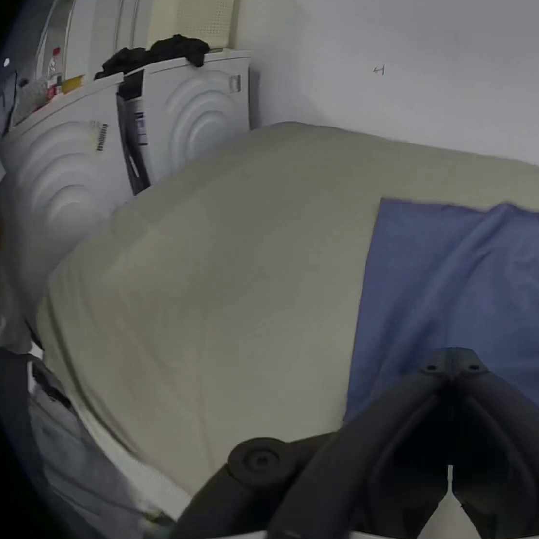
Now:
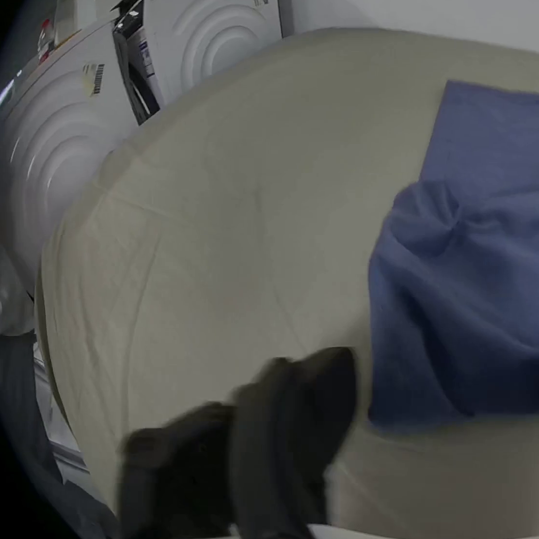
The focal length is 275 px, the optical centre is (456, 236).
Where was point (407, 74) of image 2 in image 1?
[355, 189]
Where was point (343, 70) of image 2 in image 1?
[310, 181]
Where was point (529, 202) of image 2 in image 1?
[421, 277]
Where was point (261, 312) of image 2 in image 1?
[293, 329]
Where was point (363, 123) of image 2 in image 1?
[331, 231]
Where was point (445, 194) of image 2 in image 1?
[378, 275]
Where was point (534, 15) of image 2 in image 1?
[455, 119]
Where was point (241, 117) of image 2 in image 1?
[243, 214]
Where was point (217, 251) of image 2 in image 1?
[259, 303]
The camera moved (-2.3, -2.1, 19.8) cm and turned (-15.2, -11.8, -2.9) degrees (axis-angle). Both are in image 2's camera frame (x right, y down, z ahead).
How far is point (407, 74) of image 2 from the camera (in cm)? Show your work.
Match in image 1: (355, 189)
Lens distortion: too large to triangulate
Depth ≈ 37.2 cm
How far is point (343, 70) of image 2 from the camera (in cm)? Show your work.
Match in image 1: (310, 181)
Lens distortion: too large to triangulate
Depth ≈ 38.4 cm
